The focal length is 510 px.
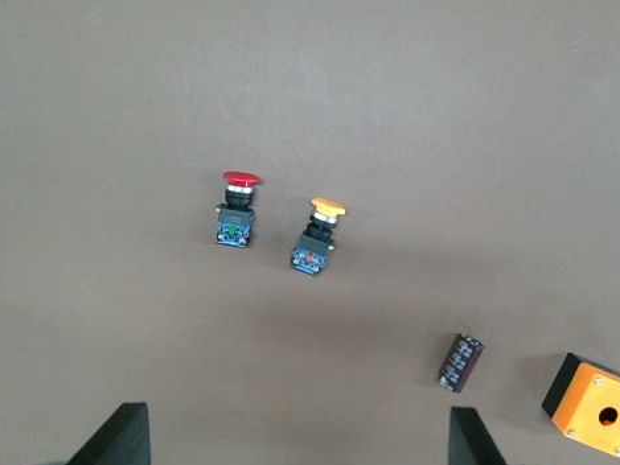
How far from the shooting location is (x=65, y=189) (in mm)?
584

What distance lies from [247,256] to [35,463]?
0.370m

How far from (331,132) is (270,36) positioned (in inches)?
4.74

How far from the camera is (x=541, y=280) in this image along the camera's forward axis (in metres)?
0.573

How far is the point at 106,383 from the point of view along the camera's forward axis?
61.6 cm

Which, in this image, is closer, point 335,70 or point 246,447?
point 335,70

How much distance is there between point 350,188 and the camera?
56.8 centimetres

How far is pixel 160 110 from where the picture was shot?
0.565 meters

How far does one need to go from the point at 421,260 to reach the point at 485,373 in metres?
0.158

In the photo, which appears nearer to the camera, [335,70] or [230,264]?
[335,70]

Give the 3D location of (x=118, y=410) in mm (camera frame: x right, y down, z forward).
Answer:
(-54, 50, 147)

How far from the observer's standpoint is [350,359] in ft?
1.962

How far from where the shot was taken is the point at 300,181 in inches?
22.45

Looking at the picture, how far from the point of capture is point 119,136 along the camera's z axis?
0.572 meters

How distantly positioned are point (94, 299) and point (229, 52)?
1.046 ft

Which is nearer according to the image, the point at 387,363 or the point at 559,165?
the point at 559,165

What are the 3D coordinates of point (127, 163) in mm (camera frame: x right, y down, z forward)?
(-201, -77, 576)

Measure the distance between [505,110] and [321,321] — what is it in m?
0.313

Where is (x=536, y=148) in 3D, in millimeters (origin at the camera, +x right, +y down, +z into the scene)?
(250, -93, 551)

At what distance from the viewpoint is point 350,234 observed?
576mm

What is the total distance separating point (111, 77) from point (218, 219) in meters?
0.194
